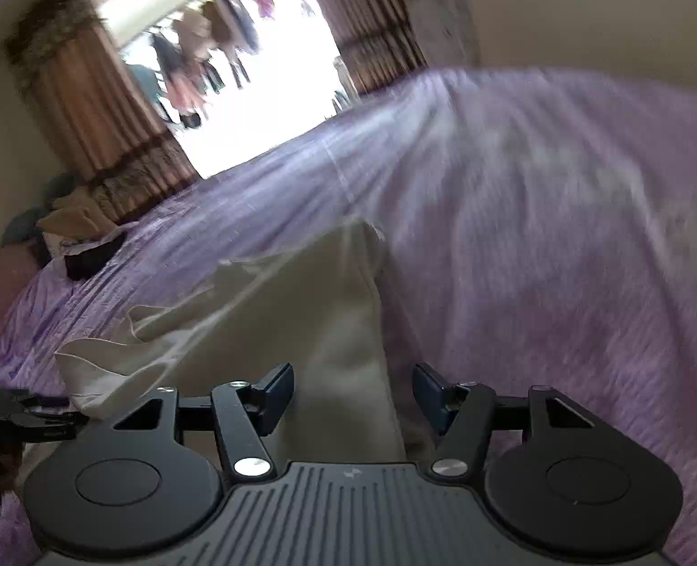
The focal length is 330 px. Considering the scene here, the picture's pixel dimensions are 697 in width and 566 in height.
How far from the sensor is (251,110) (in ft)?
7.55

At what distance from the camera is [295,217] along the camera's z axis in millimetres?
444

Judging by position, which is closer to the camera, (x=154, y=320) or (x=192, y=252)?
(x=154, y=320)

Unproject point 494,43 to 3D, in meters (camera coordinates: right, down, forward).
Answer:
(0.726, -1.207, 1.254)

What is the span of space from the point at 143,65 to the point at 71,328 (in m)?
2.14

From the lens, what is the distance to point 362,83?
1602 mm

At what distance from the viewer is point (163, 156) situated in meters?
1.49

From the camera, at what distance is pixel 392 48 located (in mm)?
1503

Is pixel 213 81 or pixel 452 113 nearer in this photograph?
pixel 452 113

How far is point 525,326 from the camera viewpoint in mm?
146

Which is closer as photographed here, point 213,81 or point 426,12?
point 426,12

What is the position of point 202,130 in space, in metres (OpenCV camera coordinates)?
(-1.142, -1.201, 2.274)

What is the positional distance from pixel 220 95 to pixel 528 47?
7.092ft

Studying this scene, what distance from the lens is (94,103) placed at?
1.26 metres

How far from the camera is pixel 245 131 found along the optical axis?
2.36 m

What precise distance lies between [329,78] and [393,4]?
34.43 inches

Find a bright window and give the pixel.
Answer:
(279, 106)

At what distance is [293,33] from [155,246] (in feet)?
6.75
